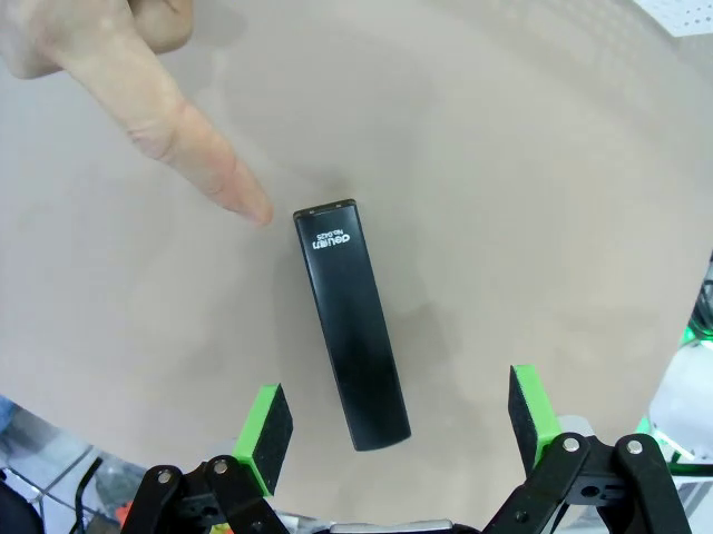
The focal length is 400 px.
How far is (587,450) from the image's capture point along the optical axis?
0.08m

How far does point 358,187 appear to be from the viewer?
20.9 centimetres

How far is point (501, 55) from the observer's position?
0.659 ft

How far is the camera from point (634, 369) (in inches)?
10.11

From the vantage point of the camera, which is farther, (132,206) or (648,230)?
(648,230)

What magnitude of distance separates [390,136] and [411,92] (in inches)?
1.08

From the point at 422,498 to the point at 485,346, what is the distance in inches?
4.88

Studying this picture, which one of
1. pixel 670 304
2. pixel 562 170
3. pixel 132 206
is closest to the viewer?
pixel 132 206

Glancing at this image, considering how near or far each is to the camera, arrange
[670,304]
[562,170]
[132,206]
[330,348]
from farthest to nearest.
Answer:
[670,304]
[562,170]
[132,206]
[330,348]

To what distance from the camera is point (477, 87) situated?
0.668 ft

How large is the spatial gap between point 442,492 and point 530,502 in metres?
0.22

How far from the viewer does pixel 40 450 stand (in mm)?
1150

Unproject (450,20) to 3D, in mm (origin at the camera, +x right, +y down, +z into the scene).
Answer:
(52, -144, 194)

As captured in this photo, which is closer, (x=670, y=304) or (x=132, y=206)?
(x=132, y=206)

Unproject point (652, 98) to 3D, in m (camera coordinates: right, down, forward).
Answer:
(0.210, -0.125, 0.215)

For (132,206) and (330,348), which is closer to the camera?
(330,348)

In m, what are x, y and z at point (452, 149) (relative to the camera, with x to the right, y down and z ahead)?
(0.051, -0.068, 0.210)

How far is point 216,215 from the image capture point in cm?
20.4

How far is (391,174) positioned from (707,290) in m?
0.49

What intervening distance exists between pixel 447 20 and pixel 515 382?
0.631 ft

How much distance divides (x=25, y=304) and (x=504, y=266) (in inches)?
11.99

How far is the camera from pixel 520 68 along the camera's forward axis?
20.3cm

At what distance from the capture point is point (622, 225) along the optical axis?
0.23 m
